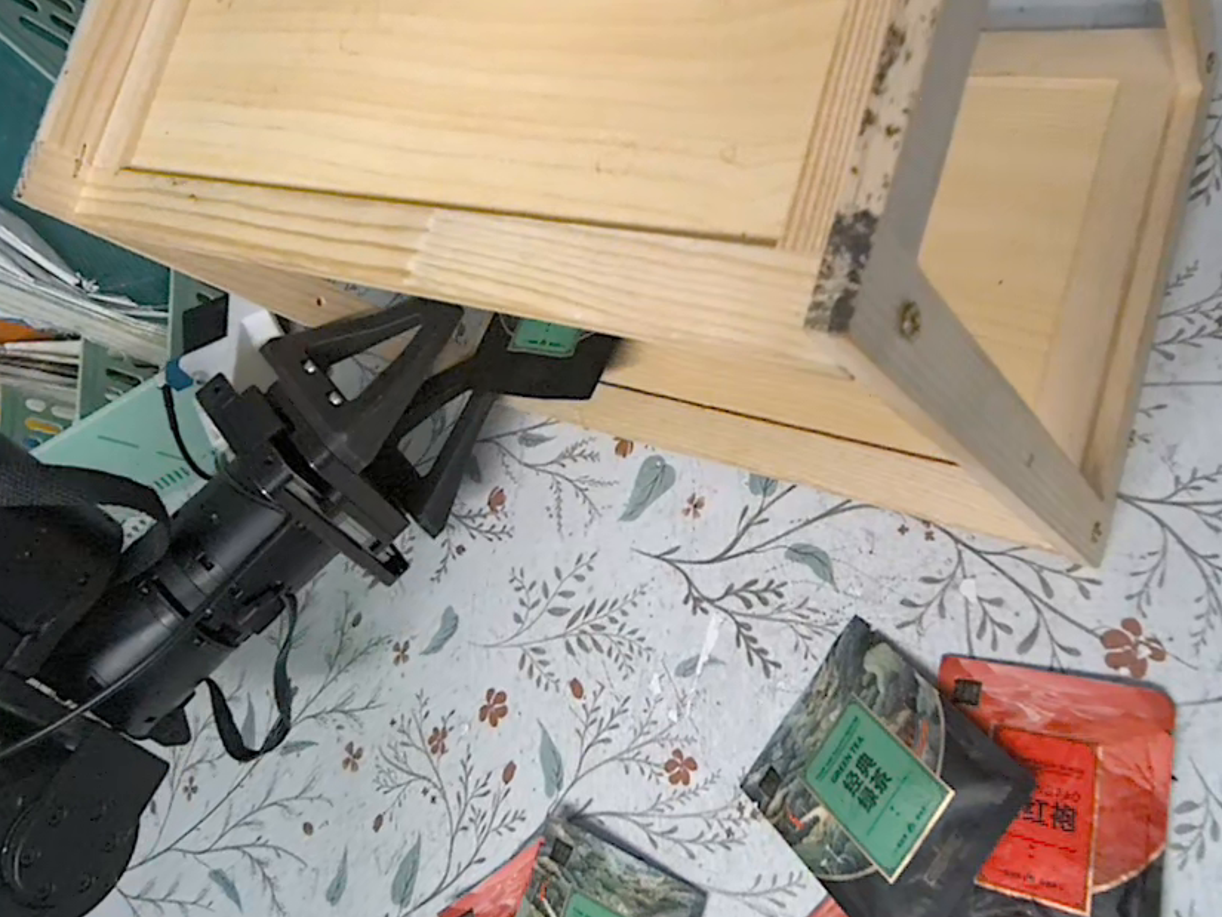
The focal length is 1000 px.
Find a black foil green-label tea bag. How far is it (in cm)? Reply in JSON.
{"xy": [885, 779], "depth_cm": 36.1}
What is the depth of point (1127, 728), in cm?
32.7
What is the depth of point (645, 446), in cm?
46.2
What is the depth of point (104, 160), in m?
0.327
